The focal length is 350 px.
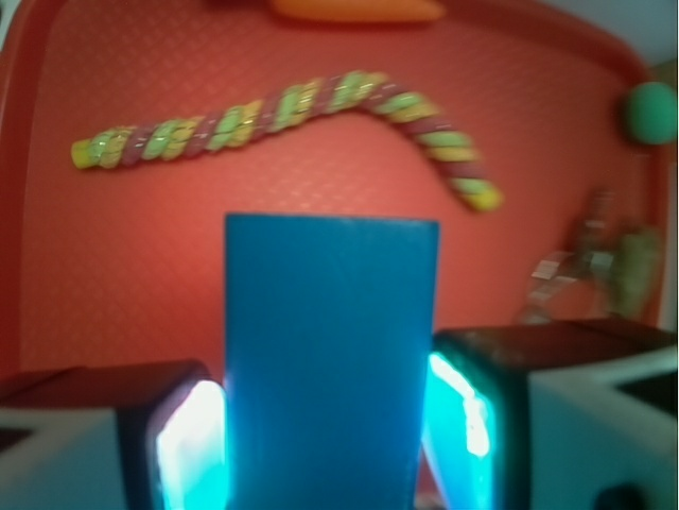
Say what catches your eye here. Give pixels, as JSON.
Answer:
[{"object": "blue block", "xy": [330, 360]}]

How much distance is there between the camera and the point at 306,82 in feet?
0.550

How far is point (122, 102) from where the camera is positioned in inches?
6.55

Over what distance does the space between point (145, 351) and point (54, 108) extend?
0.129 metres

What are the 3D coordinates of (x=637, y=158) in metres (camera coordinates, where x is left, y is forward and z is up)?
(-0.215, 0.218, 0.069)

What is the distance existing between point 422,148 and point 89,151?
16.8cm

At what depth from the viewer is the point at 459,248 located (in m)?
0.199

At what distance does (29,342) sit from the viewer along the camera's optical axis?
16.5 cm

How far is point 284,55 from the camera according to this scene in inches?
6.97

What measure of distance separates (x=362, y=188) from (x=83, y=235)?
144 millimetres

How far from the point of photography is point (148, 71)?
0.549 feet

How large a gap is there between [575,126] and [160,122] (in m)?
0.243

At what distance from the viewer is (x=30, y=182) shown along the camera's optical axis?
162mm

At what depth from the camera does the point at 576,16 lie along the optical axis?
0.640ft

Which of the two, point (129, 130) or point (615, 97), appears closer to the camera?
point (129, 130)

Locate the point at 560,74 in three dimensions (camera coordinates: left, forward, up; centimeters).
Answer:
(-14.9, 20.4, 11.6)
